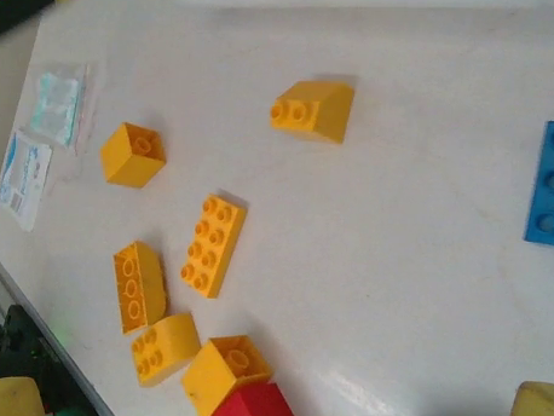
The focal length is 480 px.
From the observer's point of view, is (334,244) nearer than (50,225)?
Yes

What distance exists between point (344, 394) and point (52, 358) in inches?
12.69

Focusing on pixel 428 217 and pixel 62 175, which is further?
pixel 62 175

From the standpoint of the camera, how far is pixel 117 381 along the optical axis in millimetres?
376

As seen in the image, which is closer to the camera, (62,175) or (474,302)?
(474,302)

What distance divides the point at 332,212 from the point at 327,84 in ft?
0.231

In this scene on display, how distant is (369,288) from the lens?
0.245 metres

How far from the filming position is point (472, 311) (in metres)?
0.211

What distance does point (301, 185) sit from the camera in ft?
0.931

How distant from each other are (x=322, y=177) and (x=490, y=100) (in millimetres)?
95

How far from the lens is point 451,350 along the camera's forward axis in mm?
214

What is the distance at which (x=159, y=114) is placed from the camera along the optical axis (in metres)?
0.389

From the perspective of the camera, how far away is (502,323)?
0.202 meters

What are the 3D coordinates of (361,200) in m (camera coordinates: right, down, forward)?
(0.045, -0.004, 0.256)

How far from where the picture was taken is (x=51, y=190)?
498 mm

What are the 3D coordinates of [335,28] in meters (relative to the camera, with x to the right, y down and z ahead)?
(0.034, -0.105, 0.284)

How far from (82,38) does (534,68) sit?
439 mm

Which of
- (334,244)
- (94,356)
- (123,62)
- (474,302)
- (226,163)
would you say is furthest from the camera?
(123,62)

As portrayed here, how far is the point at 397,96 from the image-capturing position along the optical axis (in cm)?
25.1

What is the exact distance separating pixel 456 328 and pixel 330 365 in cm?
7.2

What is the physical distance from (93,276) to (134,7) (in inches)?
9.65

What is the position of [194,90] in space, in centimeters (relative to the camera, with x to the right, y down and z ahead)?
(-6.3, -8.9, 36.4)

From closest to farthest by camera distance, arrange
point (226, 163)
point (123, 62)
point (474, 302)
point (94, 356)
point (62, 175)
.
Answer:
point (474, 302), point (226, 163), point (94, 356), point (123, 62), point (62, 175)
